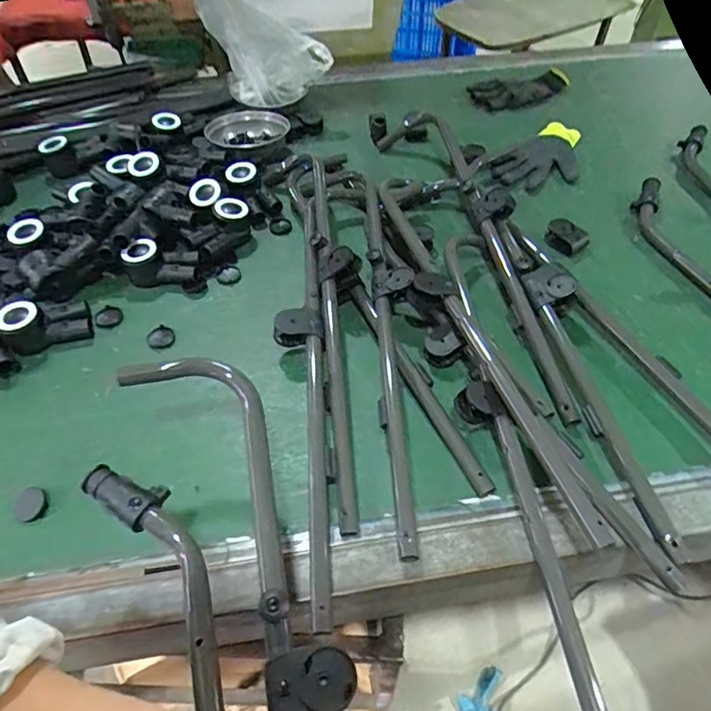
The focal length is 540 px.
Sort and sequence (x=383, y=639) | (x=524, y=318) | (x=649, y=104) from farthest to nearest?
1. (x=649, y=104)
2. (x=524, y=318)
3. (x=383, y=639)

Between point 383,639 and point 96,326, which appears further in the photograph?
point 96,326

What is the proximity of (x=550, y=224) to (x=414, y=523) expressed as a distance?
0.534 metres

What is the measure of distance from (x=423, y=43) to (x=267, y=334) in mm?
2384

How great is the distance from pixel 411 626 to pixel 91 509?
0.930 meters

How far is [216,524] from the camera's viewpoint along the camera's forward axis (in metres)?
0.550

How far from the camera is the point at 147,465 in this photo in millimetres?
590

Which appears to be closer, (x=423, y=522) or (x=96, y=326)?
(x=423, y=522)

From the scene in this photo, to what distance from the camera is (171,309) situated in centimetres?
74.0

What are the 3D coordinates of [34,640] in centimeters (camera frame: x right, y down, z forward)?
(-19.2, 17.0, 32.3)

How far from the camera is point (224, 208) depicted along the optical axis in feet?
2.668

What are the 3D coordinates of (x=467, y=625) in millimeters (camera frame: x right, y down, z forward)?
(264, 635, 1275)

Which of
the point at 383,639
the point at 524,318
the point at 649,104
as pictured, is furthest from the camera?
the point at 649,104

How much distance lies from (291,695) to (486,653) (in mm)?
1039

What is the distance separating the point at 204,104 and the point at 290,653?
102.4 centimetres

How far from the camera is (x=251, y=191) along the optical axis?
2.980 feet

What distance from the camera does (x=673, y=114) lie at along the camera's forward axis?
1.095 m

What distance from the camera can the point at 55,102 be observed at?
95.3cm

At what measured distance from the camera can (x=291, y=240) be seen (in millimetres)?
838

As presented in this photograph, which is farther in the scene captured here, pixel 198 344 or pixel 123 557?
pixel 198 344

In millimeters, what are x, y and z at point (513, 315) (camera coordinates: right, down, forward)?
(205, -52, 702)

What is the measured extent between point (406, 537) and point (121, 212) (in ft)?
2.011

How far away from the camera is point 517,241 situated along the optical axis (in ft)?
2.638
